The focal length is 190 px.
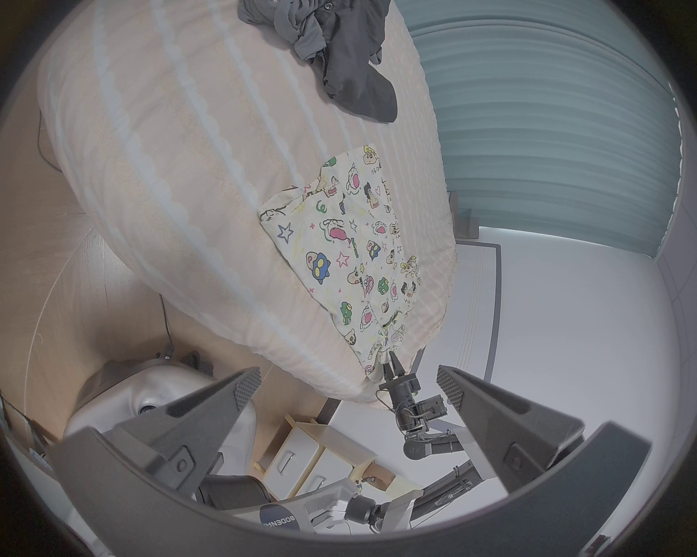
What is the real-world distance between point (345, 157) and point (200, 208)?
255mm

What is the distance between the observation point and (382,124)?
0.40 meters

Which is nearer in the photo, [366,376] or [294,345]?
[294,345]

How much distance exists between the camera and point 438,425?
2.575 feet

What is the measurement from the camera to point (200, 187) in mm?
145

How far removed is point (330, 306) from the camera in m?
0.32

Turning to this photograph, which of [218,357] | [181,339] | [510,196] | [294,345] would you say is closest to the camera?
[294,345]

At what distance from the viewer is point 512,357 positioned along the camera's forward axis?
2.724 ft

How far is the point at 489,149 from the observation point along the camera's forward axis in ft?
3.49

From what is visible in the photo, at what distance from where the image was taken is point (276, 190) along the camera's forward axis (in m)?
0.22

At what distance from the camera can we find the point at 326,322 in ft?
1.09

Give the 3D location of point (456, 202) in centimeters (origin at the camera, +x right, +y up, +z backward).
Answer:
(104.0, 73.3, -156.6)

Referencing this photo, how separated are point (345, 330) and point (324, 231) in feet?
0.67

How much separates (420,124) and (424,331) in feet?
3.12

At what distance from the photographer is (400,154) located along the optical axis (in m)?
0.50

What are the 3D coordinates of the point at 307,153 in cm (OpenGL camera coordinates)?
(-5.9, 18.5, -24.4)

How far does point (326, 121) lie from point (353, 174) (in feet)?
0.35

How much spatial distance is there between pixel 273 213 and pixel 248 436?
1.953 feet

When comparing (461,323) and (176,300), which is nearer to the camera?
(176,300)

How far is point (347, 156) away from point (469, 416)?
0.38 meters

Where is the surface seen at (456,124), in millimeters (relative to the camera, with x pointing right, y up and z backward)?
(840, 1185, -1058)

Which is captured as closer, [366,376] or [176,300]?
[176,300]

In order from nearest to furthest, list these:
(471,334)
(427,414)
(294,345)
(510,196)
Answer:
(294,345) < (427,414) < (471,334) < (510,196)
